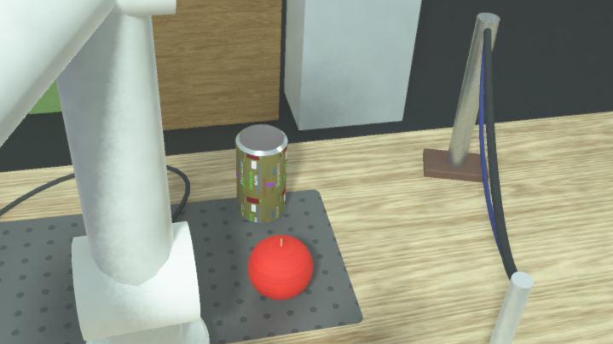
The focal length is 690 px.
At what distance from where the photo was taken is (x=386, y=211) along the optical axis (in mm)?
971

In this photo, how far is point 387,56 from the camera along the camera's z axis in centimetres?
219.3

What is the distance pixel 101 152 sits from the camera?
541 mm

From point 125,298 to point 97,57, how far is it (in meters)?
0.238

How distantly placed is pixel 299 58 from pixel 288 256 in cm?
144.0

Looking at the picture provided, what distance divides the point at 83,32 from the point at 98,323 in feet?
0.984

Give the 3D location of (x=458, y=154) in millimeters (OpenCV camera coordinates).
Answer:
(224, -26, 1017)

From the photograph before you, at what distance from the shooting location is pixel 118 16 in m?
0.481

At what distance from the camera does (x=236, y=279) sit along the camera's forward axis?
86.0cm

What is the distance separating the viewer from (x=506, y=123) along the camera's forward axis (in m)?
1.156

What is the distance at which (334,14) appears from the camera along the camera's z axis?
2.057 m

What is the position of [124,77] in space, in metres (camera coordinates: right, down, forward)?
(-0.132, -0.069, 0.509)

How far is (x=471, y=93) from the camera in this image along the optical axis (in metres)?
0.951
